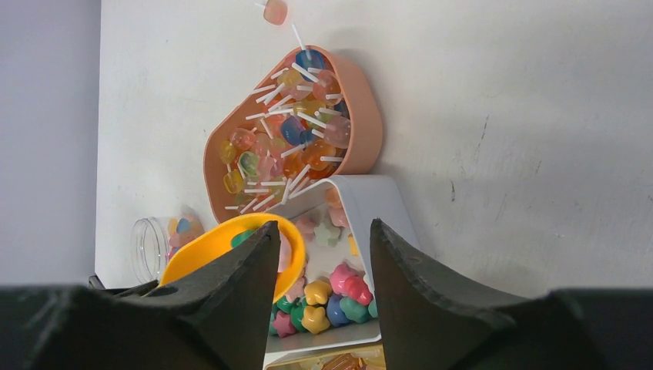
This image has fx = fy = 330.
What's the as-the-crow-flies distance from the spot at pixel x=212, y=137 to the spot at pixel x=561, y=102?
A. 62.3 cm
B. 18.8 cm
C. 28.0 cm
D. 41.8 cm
C.
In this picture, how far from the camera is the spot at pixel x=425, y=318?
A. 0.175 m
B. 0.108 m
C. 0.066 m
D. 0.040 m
C.
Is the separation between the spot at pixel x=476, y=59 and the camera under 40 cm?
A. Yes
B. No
A.
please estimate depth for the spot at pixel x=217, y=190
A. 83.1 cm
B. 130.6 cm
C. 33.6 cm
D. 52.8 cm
C.
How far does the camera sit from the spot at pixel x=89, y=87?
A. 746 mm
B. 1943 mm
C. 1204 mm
A.
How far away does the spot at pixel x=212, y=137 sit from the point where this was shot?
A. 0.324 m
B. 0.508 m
A.
